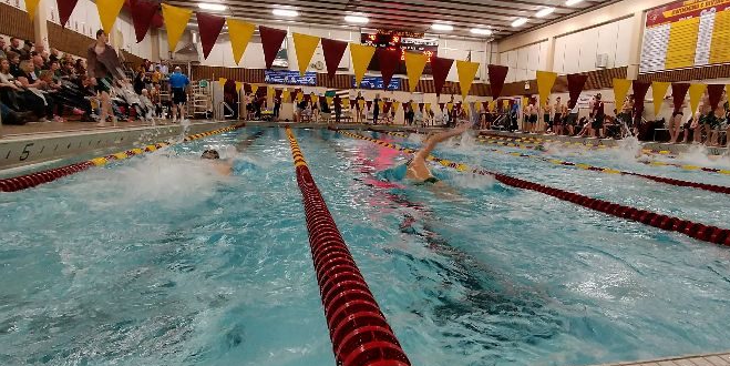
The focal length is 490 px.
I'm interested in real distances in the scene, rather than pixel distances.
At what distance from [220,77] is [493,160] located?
16506mm

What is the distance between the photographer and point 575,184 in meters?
6.28

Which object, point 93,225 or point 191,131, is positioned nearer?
point 93,225

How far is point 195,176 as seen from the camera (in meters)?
5.41

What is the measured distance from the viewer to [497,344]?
6.32ft

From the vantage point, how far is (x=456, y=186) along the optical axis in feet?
18.5

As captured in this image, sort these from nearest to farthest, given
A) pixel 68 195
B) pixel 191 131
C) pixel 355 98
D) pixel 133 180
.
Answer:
pixel 68 195, pixel 133 180, pixel 191 131, pixel 355 98

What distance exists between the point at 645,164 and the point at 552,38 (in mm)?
12818

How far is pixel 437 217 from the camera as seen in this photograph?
409 cm

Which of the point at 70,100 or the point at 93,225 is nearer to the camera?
the point at 93,225

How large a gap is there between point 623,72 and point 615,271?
52.9 ft

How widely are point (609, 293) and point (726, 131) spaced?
11850 mm

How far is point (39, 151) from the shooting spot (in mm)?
5458

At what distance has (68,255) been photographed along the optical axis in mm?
2834

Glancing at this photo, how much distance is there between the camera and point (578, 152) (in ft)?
37.0

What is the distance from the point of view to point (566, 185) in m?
6.18

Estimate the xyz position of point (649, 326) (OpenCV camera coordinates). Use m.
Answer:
(1.25, 0.63, 2.13)

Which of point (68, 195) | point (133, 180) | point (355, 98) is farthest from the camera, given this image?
point (355, 98)

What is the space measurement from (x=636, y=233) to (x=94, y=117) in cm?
1025

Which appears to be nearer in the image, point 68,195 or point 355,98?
point 68,195

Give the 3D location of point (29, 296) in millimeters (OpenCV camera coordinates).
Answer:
(-1503, 510, 2228)

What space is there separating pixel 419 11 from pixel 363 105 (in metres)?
6.05

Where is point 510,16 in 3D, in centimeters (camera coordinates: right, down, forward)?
(557, -638, 1898)
